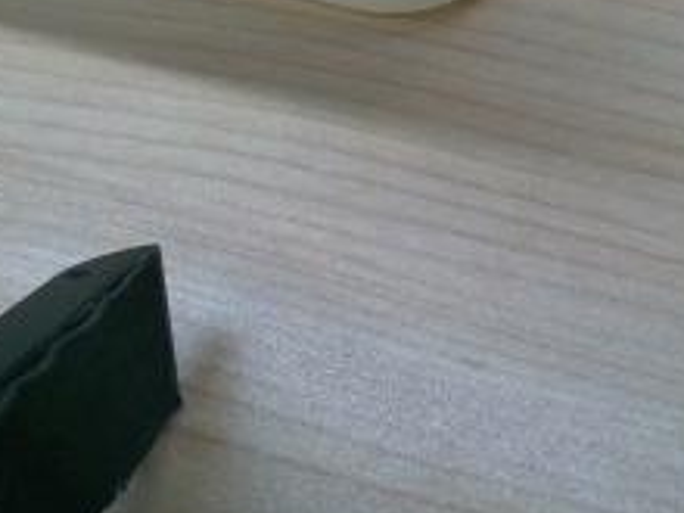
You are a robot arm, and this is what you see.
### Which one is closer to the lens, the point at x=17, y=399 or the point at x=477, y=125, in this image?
The point at x=17, y=399

